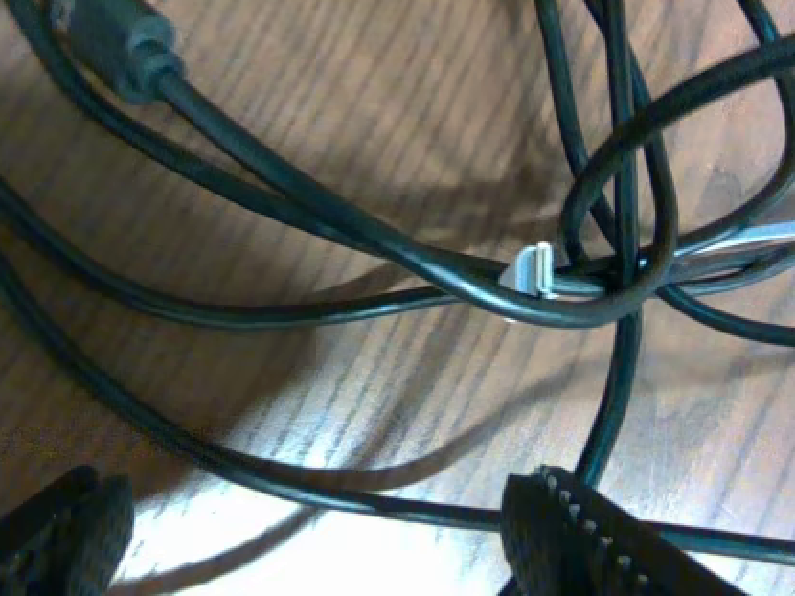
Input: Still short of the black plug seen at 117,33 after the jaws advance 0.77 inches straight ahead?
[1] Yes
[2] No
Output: 1
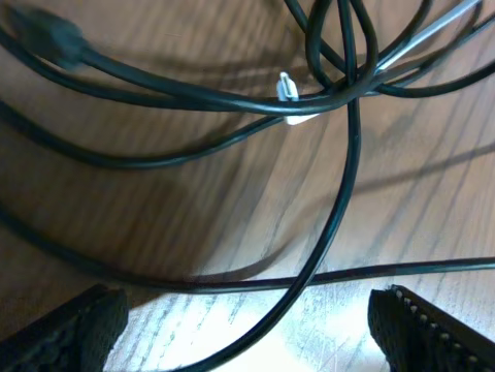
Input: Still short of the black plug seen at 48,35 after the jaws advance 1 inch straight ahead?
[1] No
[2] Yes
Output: 2
